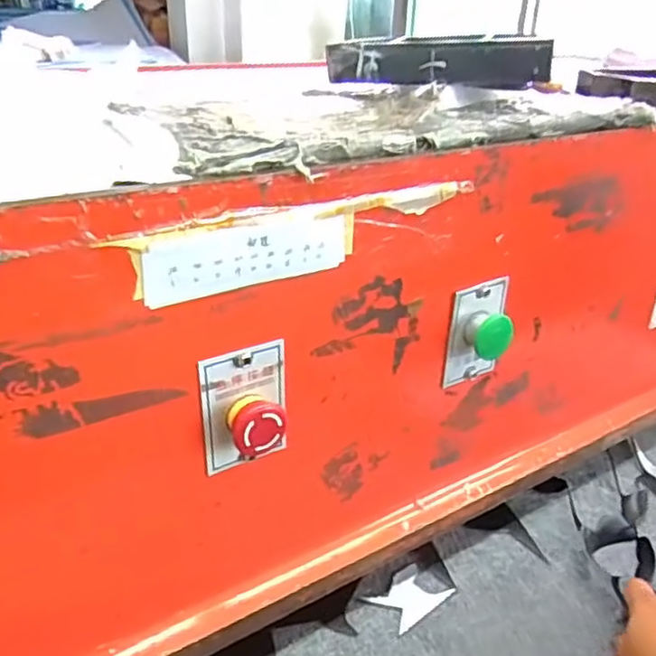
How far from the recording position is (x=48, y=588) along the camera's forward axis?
0.407 metres

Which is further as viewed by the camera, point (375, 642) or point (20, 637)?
point (375, 642)

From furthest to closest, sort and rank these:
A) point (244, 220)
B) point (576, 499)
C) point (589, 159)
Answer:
point (576, 499)
point (589, 159)
point (244, 220)

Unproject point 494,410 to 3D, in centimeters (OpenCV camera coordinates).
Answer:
(15.5, 7.7, 58.7)

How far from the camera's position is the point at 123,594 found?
0.441 m

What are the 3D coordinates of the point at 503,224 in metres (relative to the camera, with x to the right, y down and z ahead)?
(0.136, -0.080, 0.490)

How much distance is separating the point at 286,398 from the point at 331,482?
10.7 cm

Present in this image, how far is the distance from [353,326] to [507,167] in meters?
0.163

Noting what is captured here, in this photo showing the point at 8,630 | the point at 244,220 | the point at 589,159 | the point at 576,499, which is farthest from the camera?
the point at 576,499

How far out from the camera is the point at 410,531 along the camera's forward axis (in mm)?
560

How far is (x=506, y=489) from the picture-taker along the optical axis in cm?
61.6

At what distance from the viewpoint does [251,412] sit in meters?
0.407

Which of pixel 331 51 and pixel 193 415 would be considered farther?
pixel 331 51

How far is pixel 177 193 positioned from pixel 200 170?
0.025 m

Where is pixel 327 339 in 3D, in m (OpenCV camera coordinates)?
(0.000, 0.008, 0.440)

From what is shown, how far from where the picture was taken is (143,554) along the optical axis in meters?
0.437

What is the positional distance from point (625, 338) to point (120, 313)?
0.559 meters

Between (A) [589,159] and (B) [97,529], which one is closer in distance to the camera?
(B) [97,529]

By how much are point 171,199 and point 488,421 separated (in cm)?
37.3

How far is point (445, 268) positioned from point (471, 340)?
0.242 feet

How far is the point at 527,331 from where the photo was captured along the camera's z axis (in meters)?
0.577

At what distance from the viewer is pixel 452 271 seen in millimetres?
483

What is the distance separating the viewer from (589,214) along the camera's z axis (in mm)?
547
